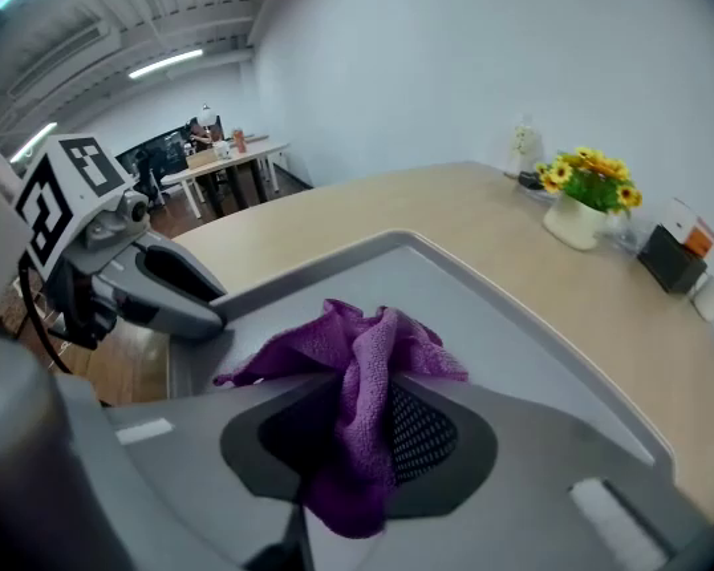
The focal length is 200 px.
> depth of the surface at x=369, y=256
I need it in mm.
Around 211 millimeters.
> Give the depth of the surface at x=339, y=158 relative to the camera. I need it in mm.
Around 1467 millimeters.
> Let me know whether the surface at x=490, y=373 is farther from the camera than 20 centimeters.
No.
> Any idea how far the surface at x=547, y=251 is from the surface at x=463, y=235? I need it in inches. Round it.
Around 6 inches.
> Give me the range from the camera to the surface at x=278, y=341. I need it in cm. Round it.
Around 10 centimeters.
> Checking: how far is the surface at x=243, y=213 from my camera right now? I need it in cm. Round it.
Around 36 centimeters.
